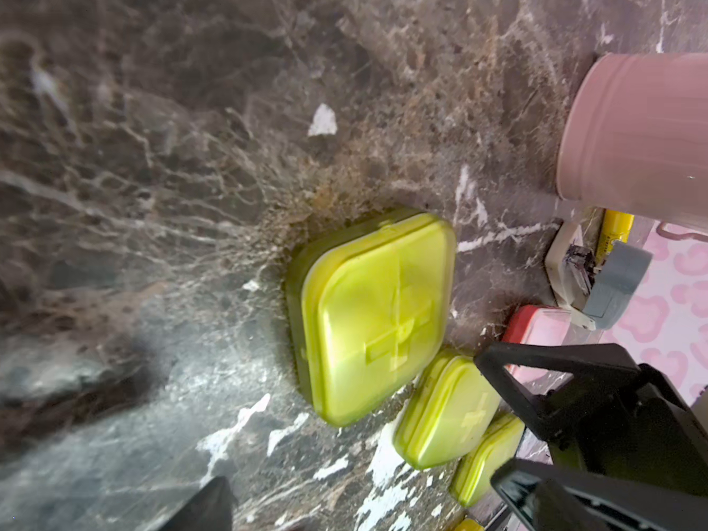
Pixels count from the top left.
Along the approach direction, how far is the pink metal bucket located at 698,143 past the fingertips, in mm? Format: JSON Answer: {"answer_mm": 137}
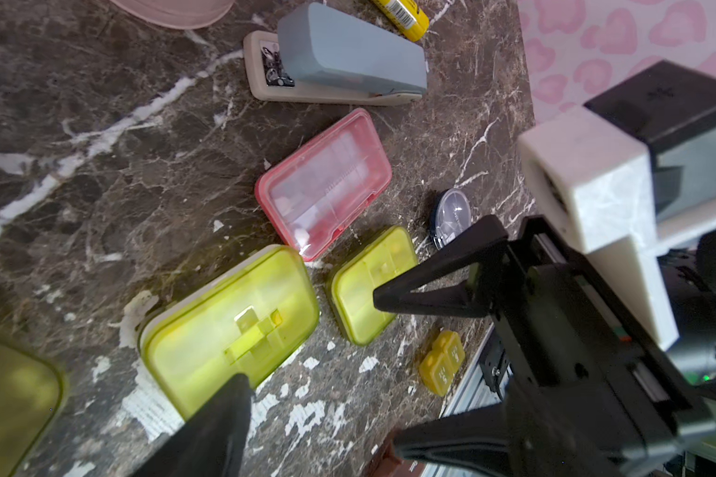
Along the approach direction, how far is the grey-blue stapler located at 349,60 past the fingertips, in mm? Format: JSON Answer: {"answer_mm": 148}
